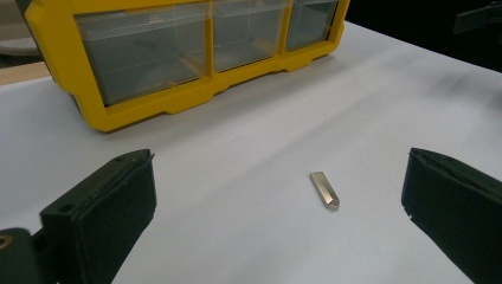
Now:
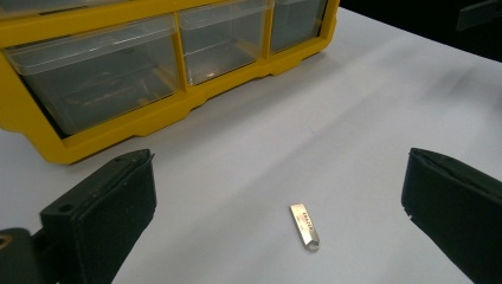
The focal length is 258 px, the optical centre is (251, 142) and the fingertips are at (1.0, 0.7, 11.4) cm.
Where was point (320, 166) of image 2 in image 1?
[335, 144]
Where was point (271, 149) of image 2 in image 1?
[290, 129]
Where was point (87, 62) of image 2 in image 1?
[134, 38]
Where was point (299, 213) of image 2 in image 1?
[319, 179]
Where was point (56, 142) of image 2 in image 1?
[101, 108]
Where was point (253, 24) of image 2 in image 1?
[271, 25]
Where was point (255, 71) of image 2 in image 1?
[271, 65]
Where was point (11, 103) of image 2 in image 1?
[72, 64]
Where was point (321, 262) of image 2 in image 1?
[341, 219]
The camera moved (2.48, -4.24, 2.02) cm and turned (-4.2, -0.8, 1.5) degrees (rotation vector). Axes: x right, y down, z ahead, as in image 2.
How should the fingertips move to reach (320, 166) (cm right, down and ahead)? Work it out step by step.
Same point in image 1: (335, 144)
Lens distortion: small
Without the rotation = (335, 144) rotated by (4.2, 0.8, -1.5) degrees = (339, 123)
Parallax in y = 123 - 166 = -43 px
Pixels from centre = 123 - 142 = -19 px
Depth = (focal length * move down - pixels from centre * move ahead) / parallax = (258 * (-4.24) - (-19) * 2.02) / (-43) = (-1093.92 - (-38.38)) / (-43) = -1055.54 / (-43) = 24.5 cm
Right of the camera = (x - centre x) * depth / focal length = (320 - 251) * 24.5 / 258 = 6.6 cm
Down from the camera = (y - centre y) * depth / focal length = (166 - 142) * 24.5 / 258 = 2.3 cm
From the fingertips = (right, down, depth) - fingertips = (6.6, 2.3, 24.5) - (1.0, 0.7, 11.4) = (5.6, 1.6, 13.1) cm
Is that point where the fingertips would close? no
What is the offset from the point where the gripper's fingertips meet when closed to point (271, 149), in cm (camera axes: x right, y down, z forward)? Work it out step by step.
Same point in image 1: (290, 129)
Lens distortion: small
Without the rotation = (290, 129) rotated by (4.2, 0.8, -1.5) degrees = (293, 109)
Parallax in y = 109 - 149 = -40 px
Pixels from centre = 109 - 142 = -33 px
Depth = (focal length * move down - pixels from centre * move ahead) / parallax = (258 * (-4.24) - (-33) * 2.02) / (-40) = (-1093.92 - (-66.66)) / (-40) = -1027.26 / (-40) = 25.7 cm
Right of the camera = (x - centre x) * depth / focal length = (271 - 251) * 25.7 / 258 = 2.0 cm
Down from the camera = (y - centre y) * depth / focal length = (149 - 142) * 25.7 / 258 = 0.7 cm
From the fingertips = (right, down, depth) - fingertips = (2.0, 0.7, 25.7) - (1.0, 0.7, 11.4) = (1.0, 0.0, 14.3) cm
Is that point where the fingertips would close? no
